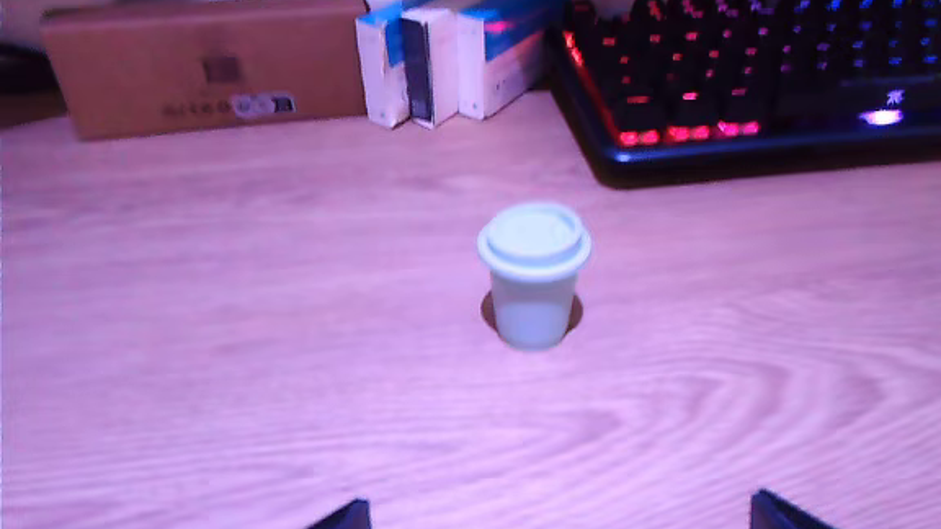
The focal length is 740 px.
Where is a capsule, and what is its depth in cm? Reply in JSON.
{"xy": [531, 275], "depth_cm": 22.5}
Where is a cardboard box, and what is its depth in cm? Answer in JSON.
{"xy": [203, 62], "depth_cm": 35.1}
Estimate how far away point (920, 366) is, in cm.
25.3
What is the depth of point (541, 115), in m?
0.395
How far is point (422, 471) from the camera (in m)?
0.214
